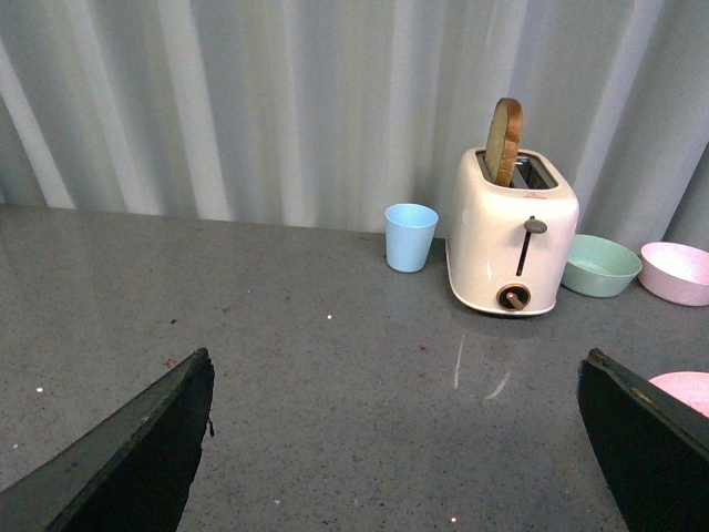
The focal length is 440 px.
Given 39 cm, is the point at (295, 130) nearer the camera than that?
no
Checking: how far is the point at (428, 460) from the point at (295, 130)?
approximately 50.6 cm
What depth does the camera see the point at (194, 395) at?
approximately 8.7 cm
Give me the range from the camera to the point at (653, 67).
approximately 62.0 cm
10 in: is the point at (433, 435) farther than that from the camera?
yes
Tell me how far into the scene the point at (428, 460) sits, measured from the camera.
approximately 39.4 cm
